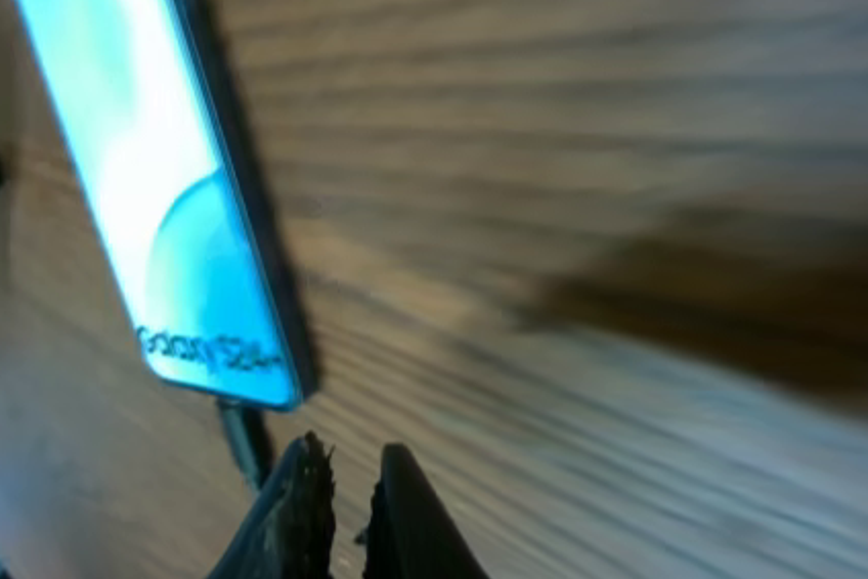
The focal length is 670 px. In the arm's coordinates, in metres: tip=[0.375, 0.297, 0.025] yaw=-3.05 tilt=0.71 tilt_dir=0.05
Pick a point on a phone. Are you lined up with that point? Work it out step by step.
Phone: pixel (136, 156)
Going straight down, the gripper lands at: (489, 371)
Gap right in the image ≈ -0.095 m
Gap up in the image ≈ 0.023 m
Image right, in the arm's axes = (cos(yaw), sin(yaw)) = (cos(-3.05), sin(-3.05)) = (-0.996, -0.091)
Image up, in the arm's axes = (-sin(yaw), cos(yaw)) = (0.091, -0.996)
Move = gap right · image right + gap up · image up = -0.095 · (-0.996, -0.091) + 0.023 · (0.091, -0.996) = (0.097, -0.014) m
Target = tip + move = (0.375, 0.297) + (0.097, -0.014) = (0.472, 0.283) m
Length of the move = √(0.097² + (-0.014)²) = 0.098 m
Lined up (within 0.02 m)? 0.098 ≥ 0.02, so no
